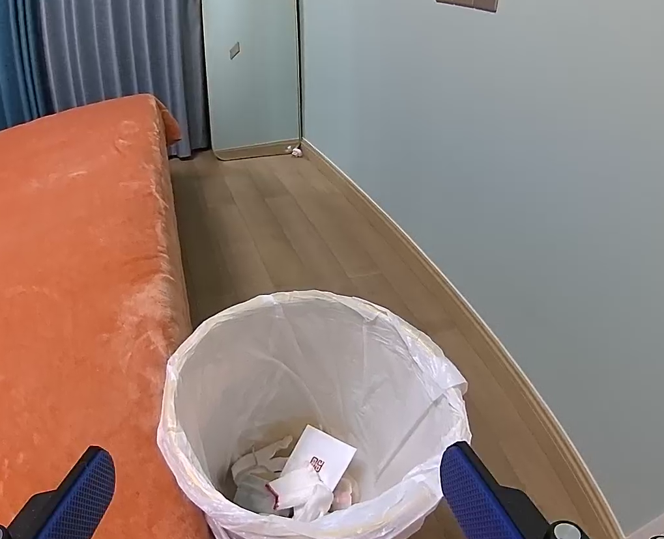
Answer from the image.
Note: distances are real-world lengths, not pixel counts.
Between pixel (390, 301) and pixel (75, 173), the distance is 94 cm.
Pixel (285, 430) is at a depth of 48 cm.
The camera's distance to pixel (390, 301) comes out to 124 cm.
